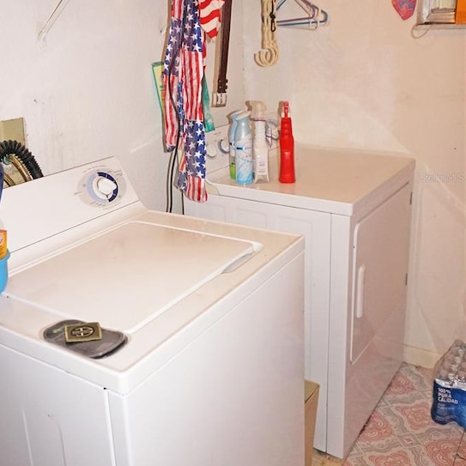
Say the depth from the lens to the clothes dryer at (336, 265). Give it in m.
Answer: ~2.3 m
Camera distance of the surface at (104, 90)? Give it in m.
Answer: ~2.4 m
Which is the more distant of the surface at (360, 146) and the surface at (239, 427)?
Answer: the surface at (360, 146)
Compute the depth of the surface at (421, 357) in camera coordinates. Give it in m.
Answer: ~2.9 m
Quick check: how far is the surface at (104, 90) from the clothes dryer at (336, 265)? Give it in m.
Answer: ~0.9 m
